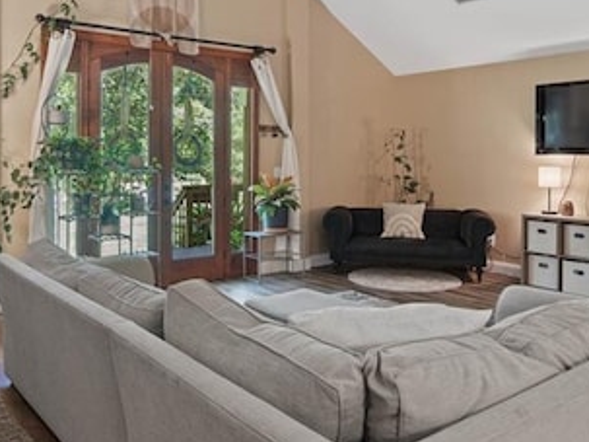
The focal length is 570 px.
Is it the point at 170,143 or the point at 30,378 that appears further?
the point at 170,143

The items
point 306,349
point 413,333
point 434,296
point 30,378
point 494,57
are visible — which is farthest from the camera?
point 494,57

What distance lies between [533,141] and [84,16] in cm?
466

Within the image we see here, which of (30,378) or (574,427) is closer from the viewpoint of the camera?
(574,427)

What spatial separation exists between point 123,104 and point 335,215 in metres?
2.53

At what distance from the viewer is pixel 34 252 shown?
288 cm

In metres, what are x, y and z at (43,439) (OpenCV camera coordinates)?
(-1.12, 0.96, 2.53)

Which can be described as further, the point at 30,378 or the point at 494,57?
the point at 494,57

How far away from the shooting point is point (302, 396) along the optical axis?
1.27 metres

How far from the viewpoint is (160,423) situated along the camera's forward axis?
1.57 meters

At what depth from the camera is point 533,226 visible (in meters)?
5.75

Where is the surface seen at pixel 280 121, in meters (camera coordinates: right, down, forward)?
(-0.16, -1.08, 6.09)

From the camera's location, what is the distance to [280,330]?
1.52 m

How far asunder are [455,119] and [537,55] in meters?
1.18

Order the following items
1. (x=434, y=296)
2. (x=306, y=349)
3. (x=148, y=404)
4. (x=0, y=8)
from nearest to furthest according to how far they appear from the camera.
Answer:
(x=306, y=349), (x=148, y=404), (x=0, y=8), (x=434, y=296)

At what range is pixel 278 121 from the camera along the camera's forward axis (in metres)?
6.10

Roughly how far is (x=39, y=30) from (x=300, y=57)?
282 centimetres

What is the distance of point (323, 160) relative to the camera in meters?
6.70

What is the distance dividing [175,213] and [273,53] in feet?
6.66

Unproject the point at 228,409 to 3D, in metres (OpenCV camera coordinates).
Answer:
(-0.15, 0.41, 1.28)

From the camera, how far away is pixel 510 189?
6.41 metres

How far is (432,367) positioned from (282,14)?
562cm

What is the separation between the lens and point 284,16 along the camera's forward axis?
6225mm
